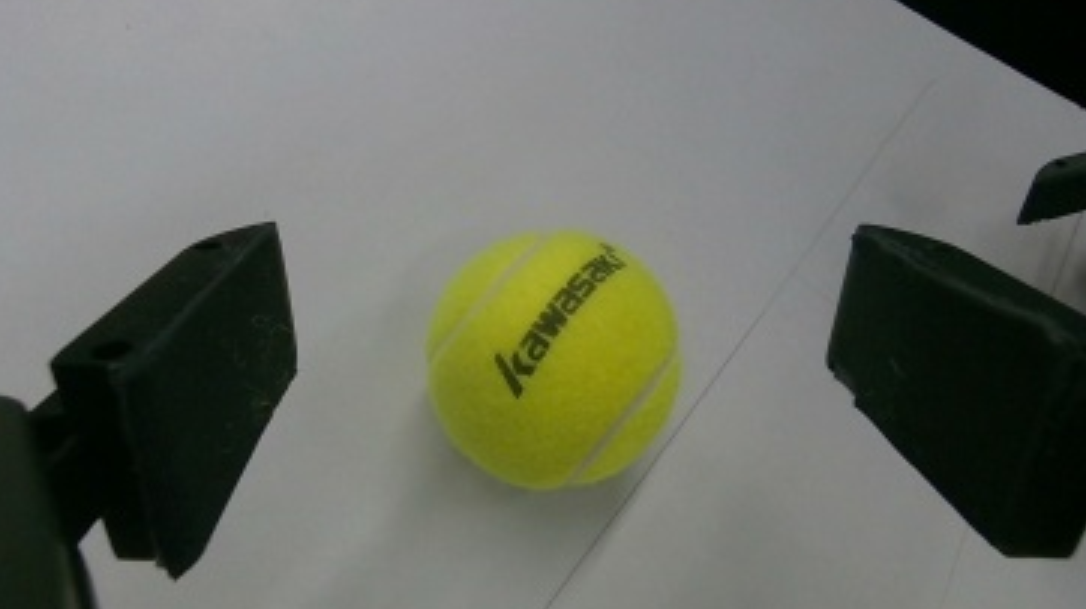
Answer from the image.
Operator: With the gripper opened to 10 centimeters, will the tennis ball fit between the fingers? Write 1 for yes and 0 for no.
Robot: 1
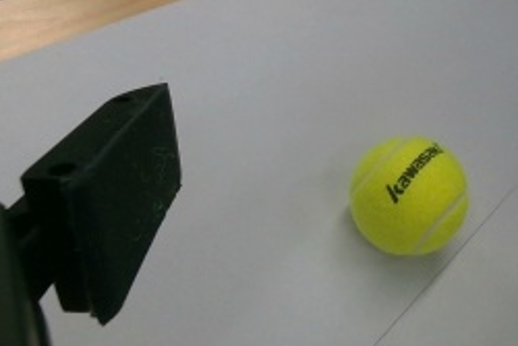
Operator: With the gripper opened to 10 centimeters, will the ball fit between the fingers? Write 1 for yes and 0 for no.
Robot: 1
